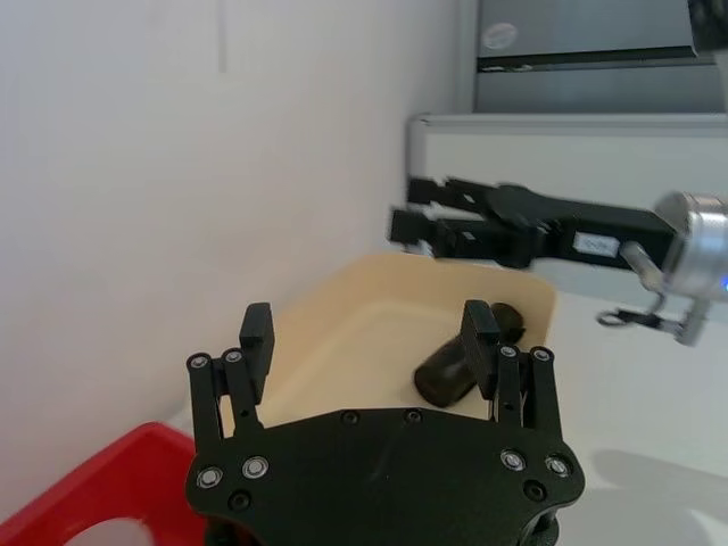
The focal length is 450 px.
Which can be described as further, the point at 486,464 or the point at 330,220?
the point at 330,220

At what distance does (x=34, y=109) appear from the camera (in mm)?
304

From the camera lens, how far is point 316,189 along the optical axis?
612 millimetres

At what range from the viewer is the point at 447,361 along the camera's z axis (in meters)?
0.440

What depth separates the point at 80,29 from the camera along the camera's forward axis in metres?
0.321

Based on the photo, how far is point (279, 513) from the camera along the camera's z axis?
90mm

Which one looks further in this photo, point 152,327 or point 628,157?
point 628,157

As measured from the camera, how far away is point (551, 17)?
848 mm

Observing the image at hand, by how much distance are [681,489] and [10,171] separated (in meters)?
0.543

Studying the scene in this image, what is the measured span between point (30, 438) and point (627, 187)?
0.781 meters

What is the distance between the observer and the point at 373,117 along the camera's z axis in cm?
70.9

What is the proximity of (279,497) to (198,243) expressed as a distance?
394mm

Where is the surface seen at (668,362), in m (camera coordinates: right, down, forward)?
(0.338, 0.094, 0.495)

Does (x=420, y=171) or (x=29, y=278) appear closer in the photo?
(x=29, y=278)

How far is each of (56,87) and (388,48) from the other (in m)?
0.527

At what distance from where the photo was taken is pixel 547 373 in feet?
0.471

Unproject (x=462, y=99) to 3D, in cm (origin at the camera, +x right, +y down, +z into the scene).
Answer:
(21.6, -39.6, 99.1)

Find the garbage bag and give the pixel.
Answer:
[448, 372]
